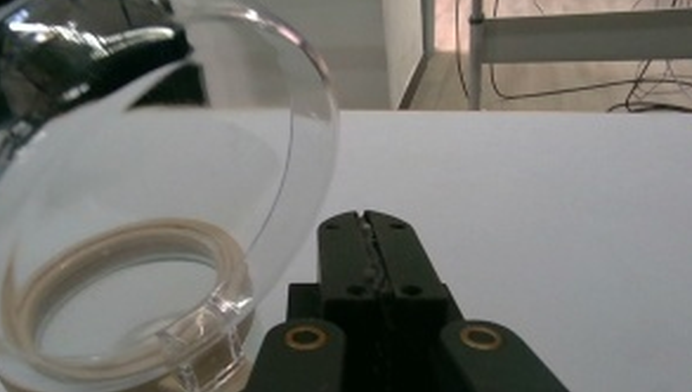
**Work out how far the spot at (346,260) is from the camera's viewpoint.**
9.1 centimeters.

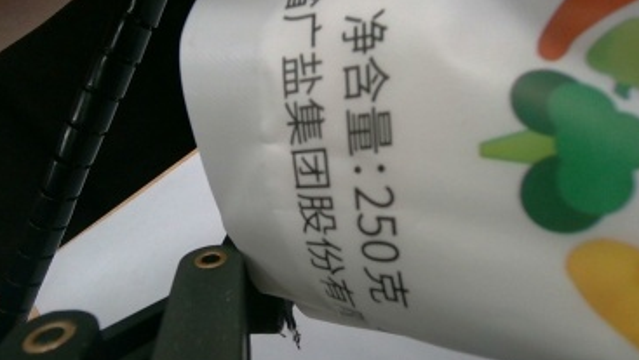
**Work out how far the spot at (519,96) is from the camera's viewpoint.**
4.9 centimeters.

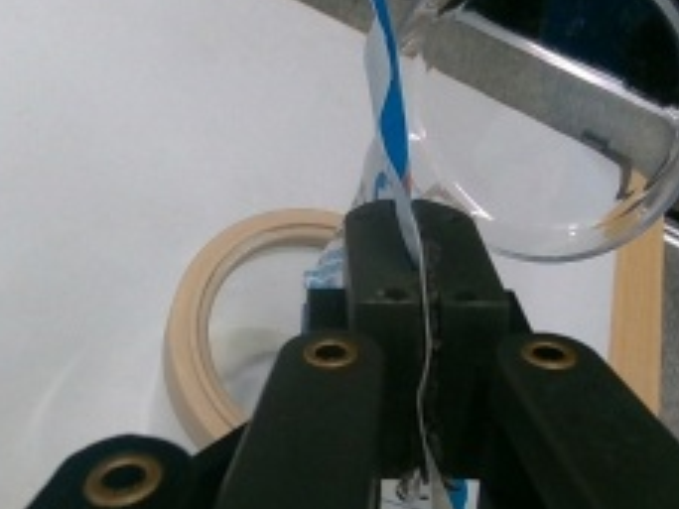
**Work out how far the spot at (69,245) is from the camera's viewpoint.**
26.2 centimeters.

